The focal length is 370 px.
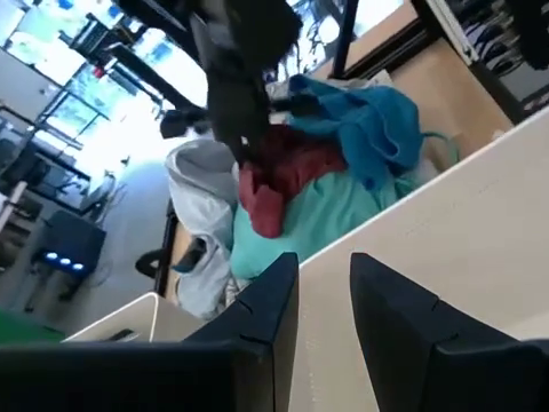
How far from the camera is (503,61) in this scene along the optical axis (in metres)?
0.675

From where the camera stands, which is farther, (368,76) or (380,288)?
(368,76)

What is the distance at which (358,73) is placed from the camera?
0.733 m

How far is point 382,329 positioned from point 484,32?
0.737 m

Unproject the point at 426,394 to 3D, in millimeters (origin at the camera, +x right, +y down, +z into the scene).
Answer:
(26, 32, 61)

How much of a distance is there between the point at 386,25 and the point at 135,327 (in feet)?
2.329

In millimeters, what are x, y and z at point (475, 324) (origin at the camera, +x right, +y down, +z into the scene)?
(36, 21, 64)

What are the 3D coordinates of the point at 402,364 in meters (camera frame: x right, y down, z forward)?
(0.025, 0.031, 0.070)

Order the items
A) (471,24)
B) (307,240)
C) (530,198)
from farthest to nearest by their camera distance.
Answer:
1. (471,24)
2. (307,240)
3. (530,198)

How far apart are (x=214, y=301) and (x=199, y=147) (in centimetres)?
23.3

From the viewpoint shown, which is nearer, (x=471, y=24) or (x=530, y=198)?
(x=530, y=198)

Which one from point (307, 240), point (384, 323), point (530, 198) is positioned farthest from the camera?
point (307, 240)

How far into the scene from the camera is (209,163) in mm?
579

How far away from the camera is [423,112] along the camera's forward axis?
56.5cm

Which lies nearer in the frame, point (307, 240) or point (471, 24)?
point (307, 240)

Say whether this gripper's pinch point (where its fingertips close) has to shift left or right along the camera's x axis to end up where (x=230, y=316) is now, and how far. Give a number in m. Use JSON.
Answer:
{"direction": "left", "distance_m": 0.022}

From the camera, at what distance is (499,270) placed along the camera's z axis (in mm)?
277

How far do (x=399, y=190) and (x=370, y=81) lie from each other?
0.292m

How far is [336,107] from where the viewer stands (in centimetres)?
49.0

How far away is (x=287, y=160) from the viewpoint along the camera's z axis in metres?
0.476

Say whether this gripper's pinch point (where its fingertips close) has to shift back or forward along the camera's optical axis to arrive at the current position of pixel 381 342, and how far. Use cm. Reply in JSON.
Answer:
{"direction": "back", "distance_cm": 2.9}

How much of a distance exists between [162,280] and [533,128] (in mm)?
755

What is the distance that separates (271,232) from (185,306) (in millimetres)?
211

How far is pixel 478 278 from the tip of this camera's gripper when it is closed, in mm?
228

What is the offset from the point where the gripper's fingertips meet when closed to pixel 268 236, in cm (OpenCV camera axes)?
(-2.2, 1.9, 36.4)

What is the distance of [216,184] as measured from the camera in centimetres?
58.0

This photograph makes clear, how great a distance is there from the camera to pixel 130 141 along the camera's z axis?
14.311 feet
